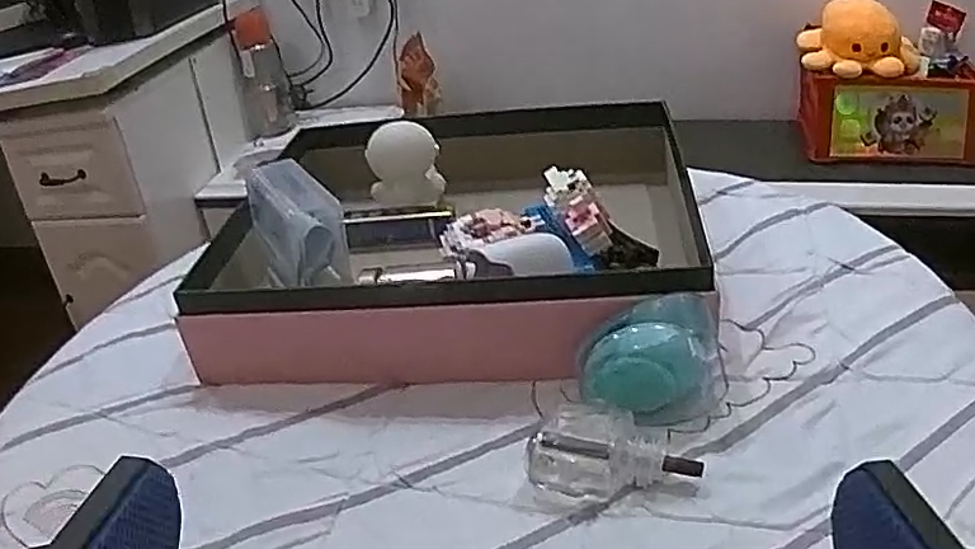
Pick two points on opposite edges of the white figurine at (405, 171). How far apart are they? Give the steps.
True size ~ 6.2 cm
Edge pixels: (396, 120), (412, 210)
Apparent size = sqrt((412 - 396)**2 + (210 - 120)**2) = 91 px
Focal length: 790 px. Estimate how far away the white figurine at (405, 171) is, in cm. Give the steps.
Distance from the camera = focal length * true size / apparent size = 790 * 6.2 / 91 = 53.8 cm
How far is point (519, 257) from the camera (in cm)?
39.5
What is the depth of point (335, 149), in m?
0.587
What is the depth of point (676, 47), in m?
1.443
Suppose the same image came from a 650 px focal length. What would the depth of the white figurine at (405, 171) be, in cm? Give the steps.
Distance from the camera = focal length * true size / apparent size = 650 * 6.2 / 91 = 44.3 cm
